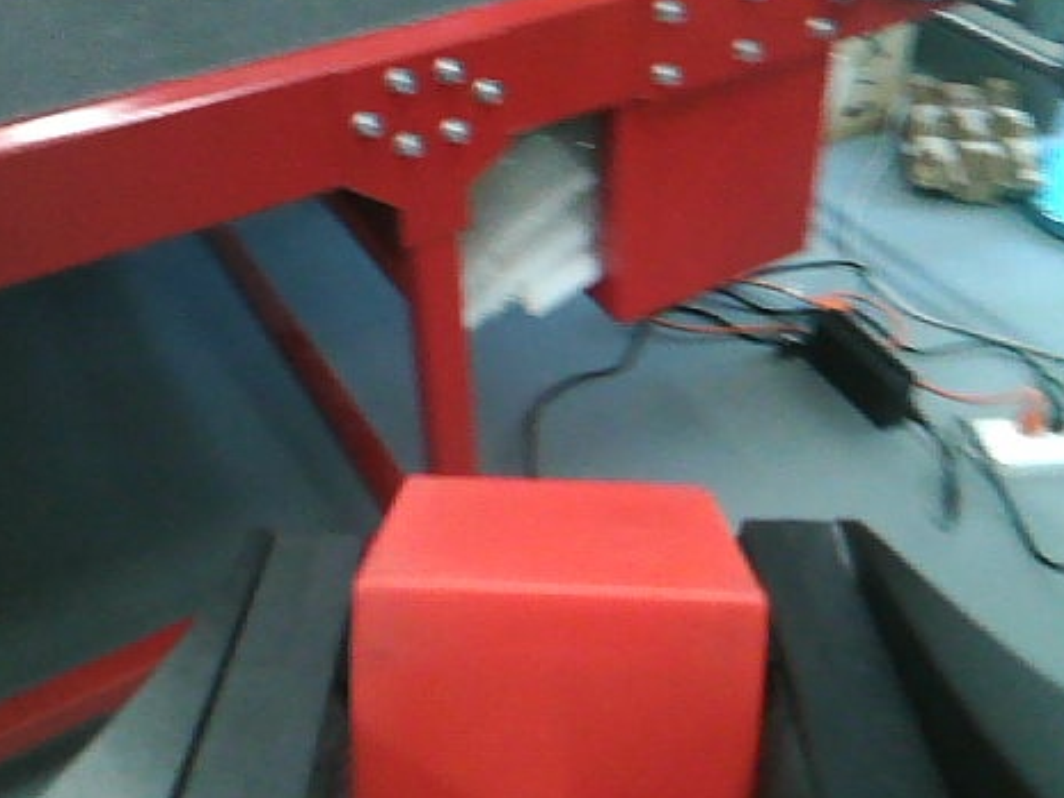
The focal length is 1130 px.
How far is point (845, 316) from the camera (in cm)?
164.5
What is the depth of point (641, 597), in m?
0.096
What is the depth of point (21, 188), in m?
0.710
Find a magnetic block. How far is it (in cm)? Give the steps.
Location: (552, 698)
Endpoints: (350, 677), (764, 684)
Size in the image = √((764 - 350)² + (684 - 677)²) = 414 px
Real size ≈ 3.5 cm
Depth = focal length · real size / size in the image = 1130 · 3.5 / 414 = 9.6 cm
